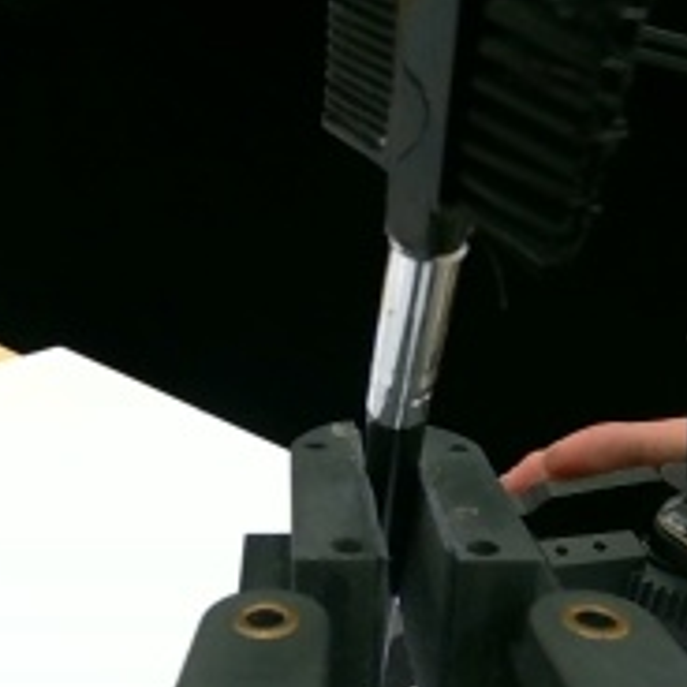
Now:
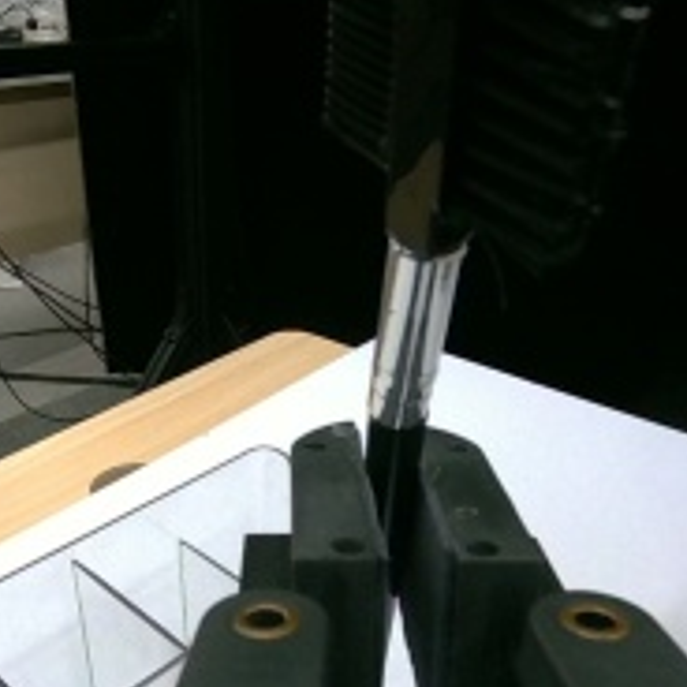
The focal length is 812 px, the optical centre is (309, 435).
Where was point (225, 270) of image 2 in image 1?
out of view
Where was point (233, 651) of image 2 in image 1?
on the gripper
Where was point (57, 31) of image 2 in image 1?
out of view
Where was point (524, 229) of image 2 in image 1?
on the gripper
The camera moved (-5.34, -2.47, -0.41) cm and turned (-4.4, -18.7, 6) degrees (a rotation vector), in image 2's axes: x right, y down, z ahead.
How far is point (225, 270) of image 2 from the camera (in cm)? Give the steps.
Match in image 1: out of view, so can't triangulate
Depth ≈ 151.6 cm
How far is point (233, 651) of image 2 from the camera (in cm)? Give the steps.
Match in image 1: it moves with the camera, so can't triangulate
Depth ≈ 6.7 cm
